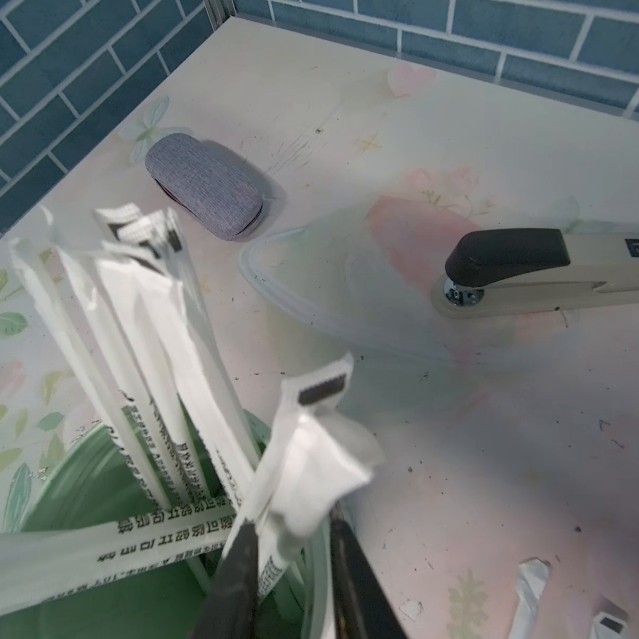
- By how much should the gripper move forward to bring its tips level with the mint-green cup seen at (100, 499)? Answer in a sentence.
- Projected onto the approach axis, the distance from the fingertips to the mint-green cup seen at (100, 499) comes to 40 millimeters.
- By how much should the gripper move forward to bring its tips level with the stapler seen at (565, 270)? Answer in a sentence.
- Projected onto the approach axis, the distance from the fingertips to the stapler seen at (565, 270) comes to 158 millimeters.
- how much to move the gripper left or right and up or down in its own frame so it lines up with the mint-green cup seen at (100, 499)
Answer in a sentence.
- The in-plane displacement from the gripper axis to the mint-green cup seen at (100, 499) amounts to 76 millimeters to the left and 35 millimeters down.
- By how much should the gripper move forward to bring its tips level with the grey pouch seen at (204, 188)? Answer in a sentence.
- Projected onto the approach axis, the distance from the fingertips to the grey pouch seen at (204, 188) comes to 310 millimeters.
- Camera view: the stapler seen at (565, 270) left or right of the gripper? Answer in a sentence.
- The lateral correction needed for the stapler seen at (565, 270) is to the right.
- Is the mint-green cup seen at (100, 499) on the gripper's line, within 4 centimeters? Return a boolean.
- False
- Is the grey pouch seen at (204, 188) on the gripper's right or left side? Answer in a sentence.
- The lateral correction needed for the grey pouch seen at (204, 188) is to the left.
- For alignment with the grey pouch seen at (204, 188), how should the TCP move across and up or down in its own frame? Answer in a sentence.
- To center the grey pouch seen at (204, 188) on the tool axis, the gripper moves 81 millimeters to the left and 47 millimeters up.
